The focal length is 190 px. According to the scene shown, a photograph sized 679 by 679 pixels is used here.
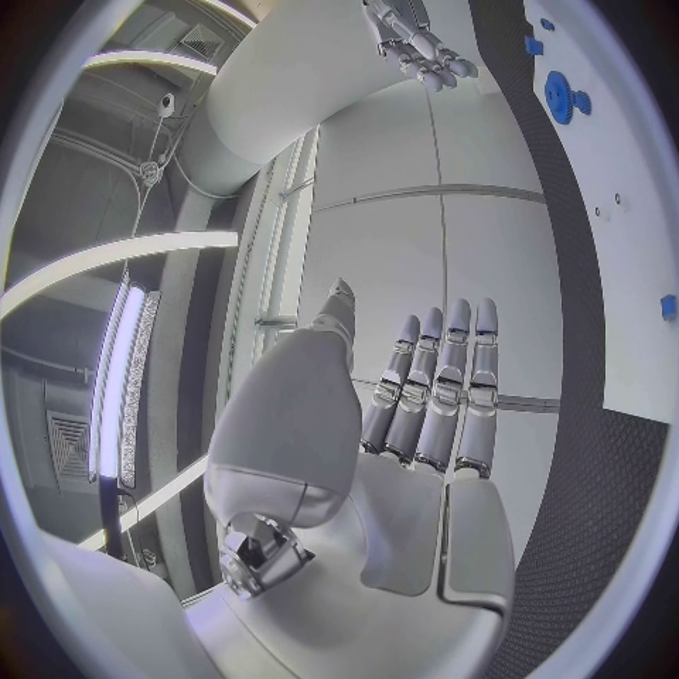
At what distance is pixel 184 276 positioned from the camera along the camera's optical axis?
168.5 cm

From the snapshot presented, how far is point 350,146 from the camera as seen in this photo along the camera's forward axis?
109.7cm

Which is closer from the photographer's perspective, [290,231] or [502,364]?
[502,364]

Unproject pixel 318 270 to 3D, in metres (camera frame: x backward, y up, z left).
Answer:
(-1.171, 0.366, 0.148)

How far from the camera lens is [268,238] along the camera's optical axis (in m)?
1.937

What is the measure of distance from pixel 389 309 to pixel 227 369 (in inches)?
64.83

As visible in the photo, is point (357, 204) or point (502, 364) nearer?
point (502, 364)

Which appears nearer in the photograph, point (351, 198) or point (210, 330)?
point (351, 198)

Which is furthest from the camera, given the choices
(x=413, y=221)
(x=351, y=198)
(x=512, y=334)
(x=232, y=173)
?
(x=232, y=173)

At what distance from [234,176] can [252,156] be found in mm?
345

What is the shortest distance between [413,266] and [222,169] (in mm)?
2005

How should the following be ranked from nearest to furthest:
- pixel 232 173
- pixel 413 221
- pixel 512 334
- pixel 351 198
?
pixel 512 334, pixel 413 221, pixel 351 198, pixel 232 173

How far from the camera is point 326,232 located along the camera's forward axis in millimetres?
1161

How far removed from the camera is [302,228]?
175.5 centimetres

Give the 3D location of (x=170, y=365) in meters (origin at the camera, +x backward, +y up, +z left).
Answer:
(-1.628, -0.205, 1.927)

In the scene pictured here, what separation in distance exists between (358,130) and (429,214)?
815 millimetres

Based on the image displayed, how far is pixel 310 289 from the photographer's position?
1.200 m

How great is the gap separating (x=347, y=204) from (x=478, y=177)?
78.6 centimetres

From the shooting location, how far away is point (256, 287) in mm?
1907

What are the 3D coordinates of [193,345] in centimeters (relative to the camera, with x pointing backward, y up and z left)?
(-173.3, -2.6, 164.6)

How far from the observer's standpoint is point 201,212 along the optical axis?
1.702 m

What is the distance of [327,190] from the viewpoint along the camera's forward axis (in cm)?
117.6

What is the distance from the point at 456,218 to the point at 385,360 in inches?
26.90
